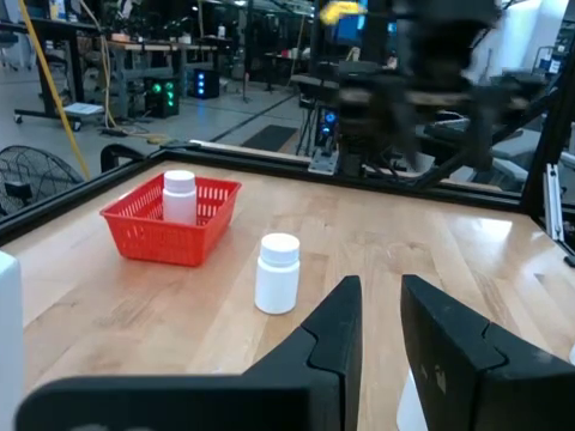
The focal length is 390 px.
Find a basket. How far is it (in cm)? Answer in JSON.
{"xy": [153, 240], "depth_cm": 40.9}
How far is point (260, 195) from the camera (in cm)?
65.2
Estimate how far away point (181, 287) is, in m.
0.393
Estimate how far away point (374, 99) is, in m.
0.323
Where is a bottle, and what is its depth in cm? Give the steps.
Position in the image: (276, 287)
Edges: (277, 234), (277, 314)
Apparent span = 314 - 234 = 80 px
Physical span ≈ 7.7 cm
Depth = focal length · physical span / apparent span = 390 · 7.7 / 80 = 37.5 cm
